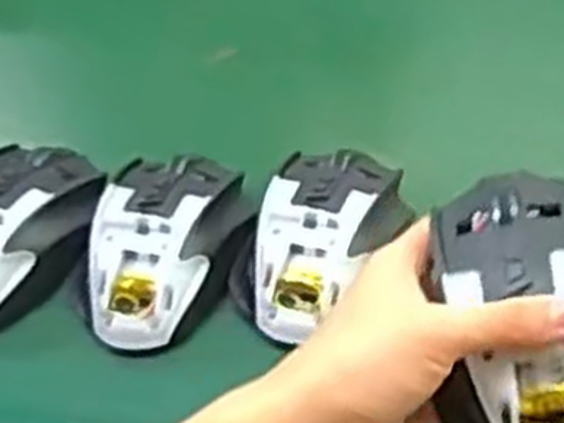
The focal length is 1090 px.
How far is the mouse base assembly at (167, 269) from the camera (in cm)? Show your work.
Edges: (149, 160), (149, 356)
Physical size ≈ 9.7 cm
Size in pixels = 356 − 160 = 196 px
Depth = focal length × physical size / size in pixels = 1090 × 9.7 / 196 = 53.9 cm
